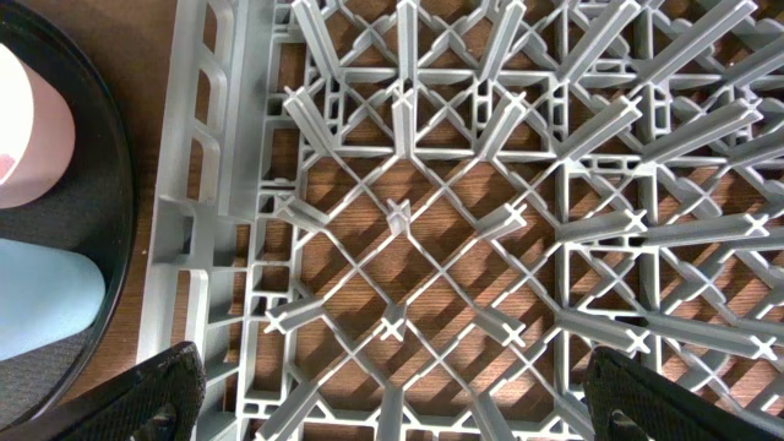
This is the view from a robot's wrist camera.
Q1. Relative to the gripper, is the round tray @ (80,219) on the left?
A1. Yes

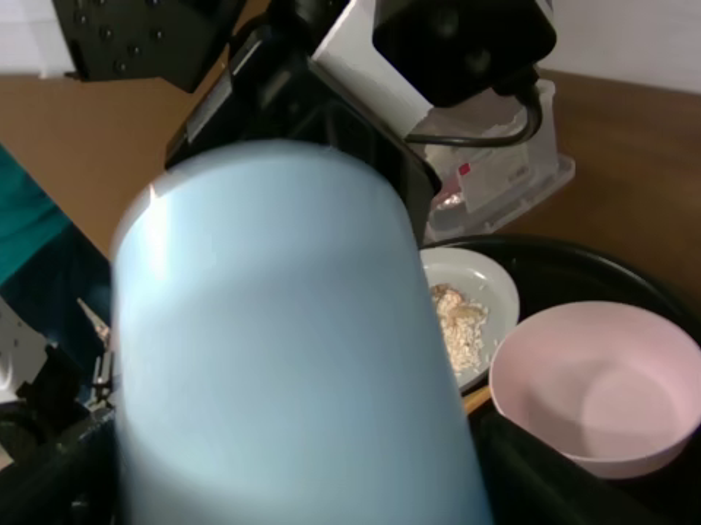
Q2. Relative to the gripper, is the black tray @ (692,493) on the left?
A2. No

